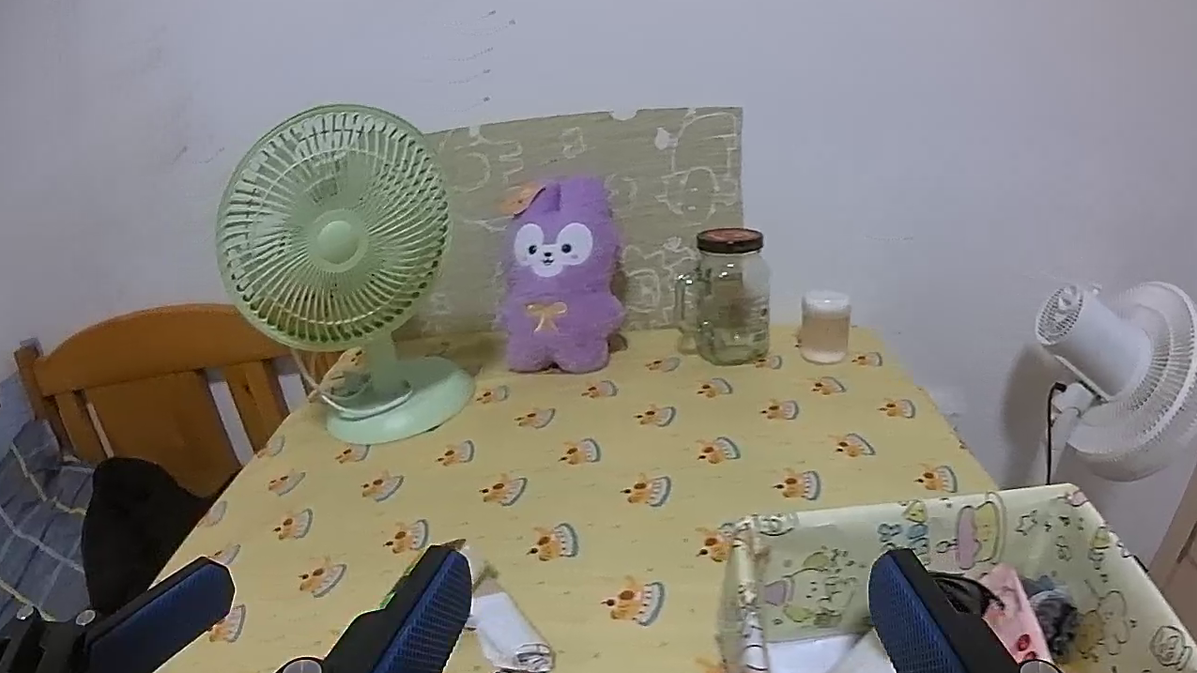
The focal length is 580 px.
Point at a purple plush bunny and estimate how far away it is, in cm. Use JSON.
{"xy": [560, 311], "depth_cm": 62.1}
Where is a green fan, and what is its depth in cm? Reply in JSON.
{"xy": [331, 235], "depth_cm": 39.6}
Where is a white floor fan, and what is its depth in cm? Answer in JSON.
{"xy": [1144, 353], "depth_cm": 57.7}
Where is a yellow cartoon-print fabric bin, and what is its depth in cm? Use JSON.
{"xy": [795, 569], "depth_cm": 27.2}
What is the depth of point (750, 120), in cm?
63.9
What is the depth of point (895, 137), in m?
0.65
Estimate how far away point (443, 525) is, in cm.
42.1
